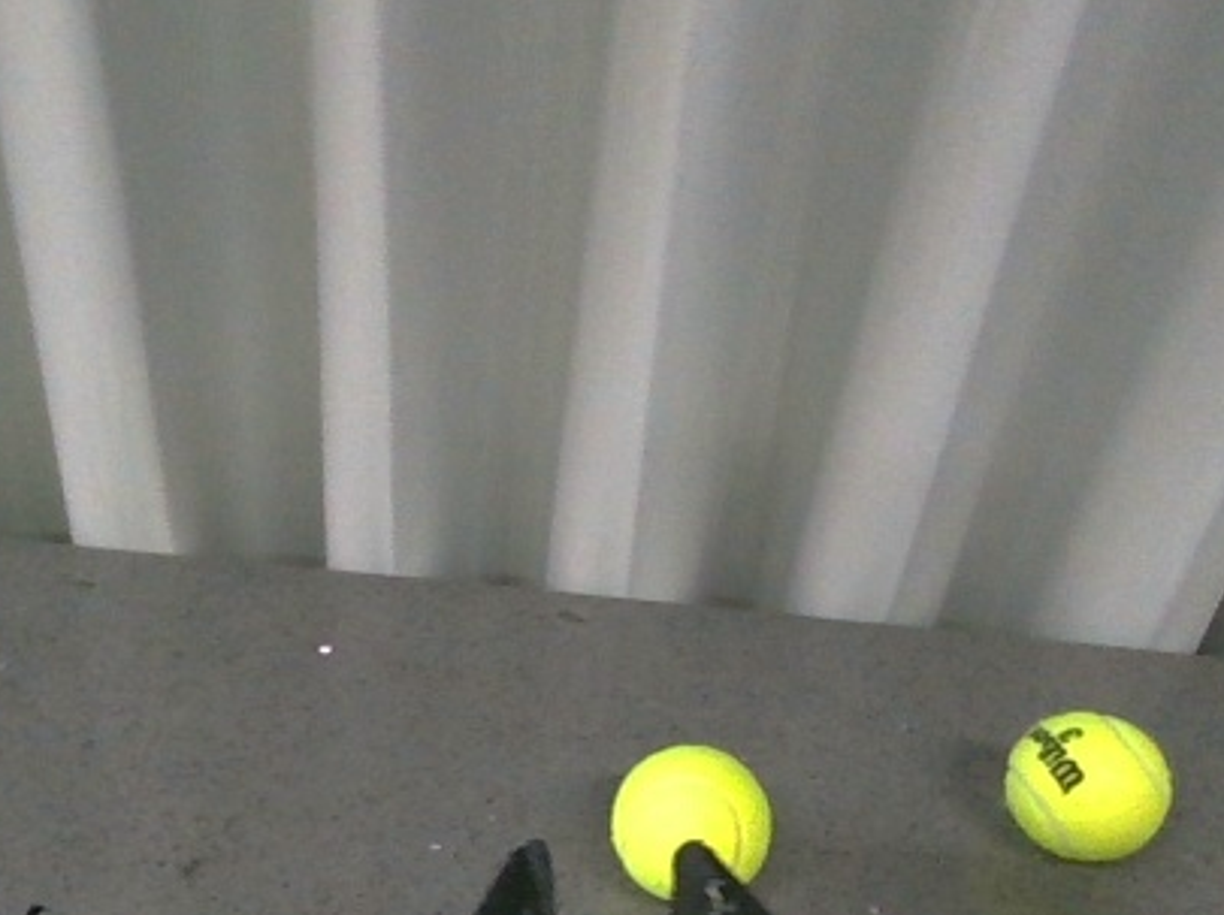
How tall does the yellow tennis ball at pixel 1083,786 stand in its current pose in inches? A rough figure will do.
2 inches
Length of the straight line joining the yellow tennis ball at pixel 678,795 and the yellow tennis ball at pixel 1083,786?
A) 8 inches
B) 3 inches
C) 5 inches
A)
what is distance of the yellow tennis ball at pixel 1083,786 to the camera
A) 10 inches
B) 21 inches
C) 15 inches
B)
